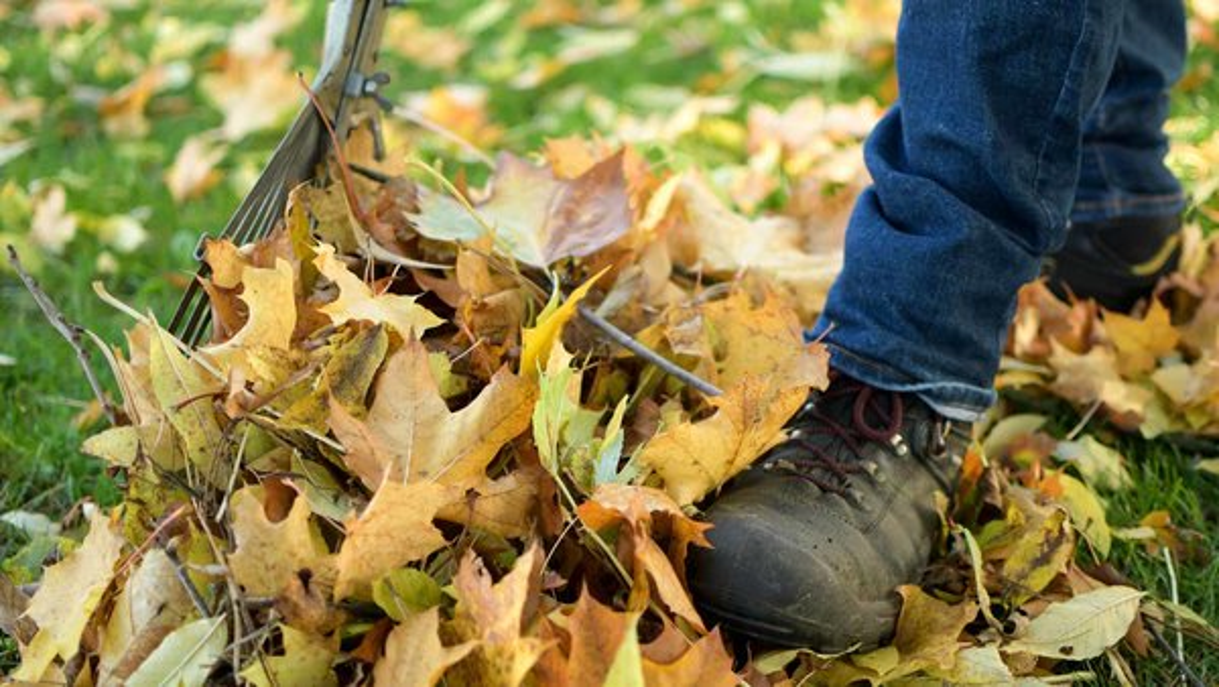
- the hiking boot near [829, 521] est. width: 0.13 m
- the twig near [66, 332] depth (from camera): 1.31 m
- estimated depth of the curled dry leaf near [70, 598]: 1.27 m
